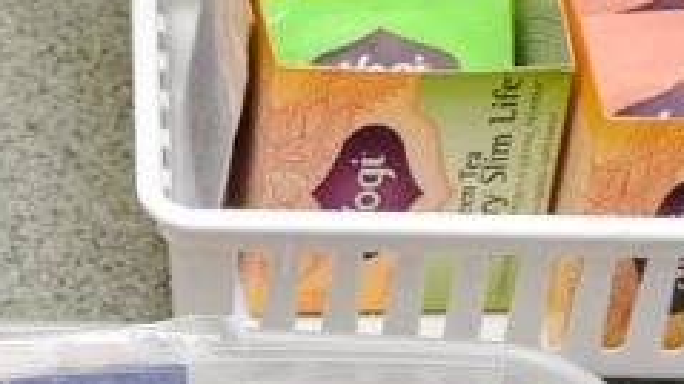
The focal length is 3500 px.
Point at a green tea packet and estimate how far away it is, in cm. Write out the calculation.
Pixel: (396, 27)
Edge pixels: (270, 30), (510, 27)
Span in pixels = sqrt((510 - 270)^2 + (30 - 27)^2) = 240 px
Actual span: about 5.9 cm
Depth = focal length * actual span / span in pixels = 3500 * 5.9 / 240 = 86.0 cm
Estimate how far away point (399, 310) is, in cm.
84.3
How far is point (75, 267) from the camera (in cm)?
89.5
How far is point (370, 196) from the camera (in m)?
0.845
